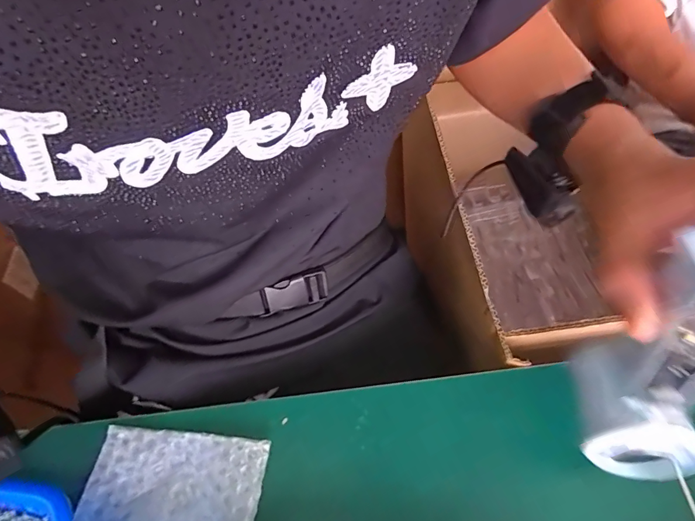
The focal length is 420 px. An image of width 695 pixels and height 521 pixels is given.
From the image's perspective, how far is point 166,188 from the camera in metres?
0.228

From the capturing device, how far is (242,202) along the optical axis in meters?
0.255

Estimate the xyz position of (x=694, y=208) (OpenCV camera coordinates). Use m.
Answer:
(0.160, -0.024, 0.180)

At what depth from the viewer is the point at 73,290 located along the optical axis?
13.74 inches

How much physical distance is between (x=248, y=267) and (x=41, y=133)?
0.145 m

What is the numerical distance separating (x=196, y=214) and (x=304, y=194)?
7.1cm

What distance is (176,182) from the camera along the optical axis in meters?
0.226

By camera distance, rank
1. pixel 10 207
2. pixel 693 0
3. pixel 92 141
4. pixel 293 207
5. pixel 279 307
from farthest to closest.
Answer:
1. pixel 693 0
2. pixel 279 307
3. pixel 293 207
4. pixel 10 207
5. pixel 92 141

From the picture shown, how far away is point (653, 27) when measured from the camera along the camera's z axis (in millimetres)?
527

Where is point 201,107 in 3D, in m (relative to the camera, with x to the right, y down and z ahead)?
(-0.061, -0.065, 0.187)

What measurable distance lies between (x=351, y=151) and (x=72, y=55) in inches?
5.69

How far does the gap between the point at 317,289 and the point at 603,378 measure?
216mm

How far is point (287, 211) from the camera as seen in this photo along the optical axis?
29.8cm

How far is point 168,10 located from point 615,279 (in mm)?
212

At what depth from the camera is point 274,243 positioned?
298 mm

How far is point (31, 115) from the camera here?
0.179m

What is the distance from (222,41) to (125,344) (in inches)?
11.59

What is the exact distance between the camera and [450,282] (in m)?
0.445

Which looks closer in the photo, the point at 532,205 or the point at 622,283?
the point at 622,283

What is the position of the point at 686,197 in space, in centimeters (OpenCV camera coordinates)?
(16.0, -3.0, 18.5)

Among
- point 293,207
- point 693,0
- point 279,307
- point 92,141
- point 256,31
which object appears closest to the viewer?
point 256,31

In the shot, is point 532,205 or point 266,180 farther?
point 532,205

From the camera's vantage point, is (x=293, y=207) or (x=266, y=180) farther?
(x=293, y=207)
